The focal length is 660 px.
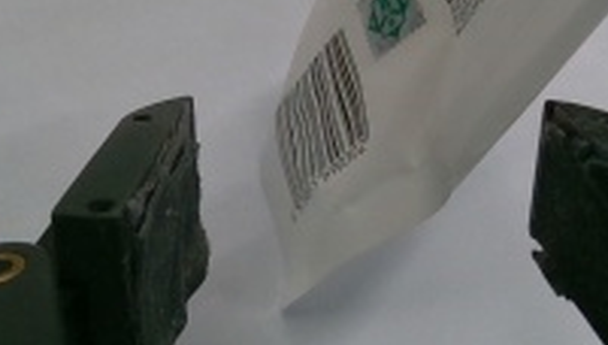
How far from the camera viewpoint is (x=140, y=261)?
0.074 meters

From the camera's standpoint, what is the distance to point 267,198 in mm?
154

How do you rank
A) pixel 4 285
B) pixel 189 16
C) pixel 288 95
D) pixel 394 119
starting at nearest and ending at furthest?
pixel 4 285 → pixel 394 119 → pixel 288 95 → pixel 189 16

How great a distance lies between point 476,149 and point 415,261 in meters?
0.069

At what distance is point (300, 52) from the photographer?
0.142 metres

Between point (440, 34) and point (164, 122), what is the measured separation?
4.6cm

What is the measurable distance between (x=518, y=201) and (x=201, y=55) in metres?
0.092

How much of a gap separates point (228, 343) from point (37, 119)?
6.5 cm

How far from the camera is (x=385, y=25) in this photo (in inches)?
4.58

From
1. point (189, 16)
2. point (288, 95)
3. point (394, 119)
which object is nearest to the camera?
point (394, 119)

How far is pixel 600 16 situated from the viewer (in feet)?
0.227

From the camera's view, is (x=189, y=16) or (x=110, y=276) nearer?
(x=110, y=276)

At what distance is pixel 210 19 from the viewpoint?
0.174m

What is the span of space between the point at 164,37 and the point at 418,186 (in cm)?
8.9

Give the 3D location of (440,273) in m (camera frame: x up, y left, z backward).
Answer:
(-0.024, -0.032, -0.158)

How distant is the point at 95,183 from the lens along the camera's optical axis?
0.079 m

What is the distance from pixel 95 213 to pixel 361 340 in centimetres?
8.6

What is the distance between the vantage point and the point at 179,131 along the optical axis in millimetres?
93

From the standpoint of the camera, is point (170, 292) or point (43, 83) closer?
point (170, 292)

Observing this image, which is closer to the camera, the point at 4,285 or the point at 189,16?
the point at 4,285

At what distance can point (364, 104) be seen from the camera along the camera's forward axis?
11.9 cm

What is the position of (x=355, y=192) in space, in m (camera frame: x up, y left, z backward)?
(-0.003, -0.009, -0.116)

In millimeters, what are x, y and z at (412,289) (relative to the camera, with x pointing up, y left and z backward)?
(-27, -25, -154)
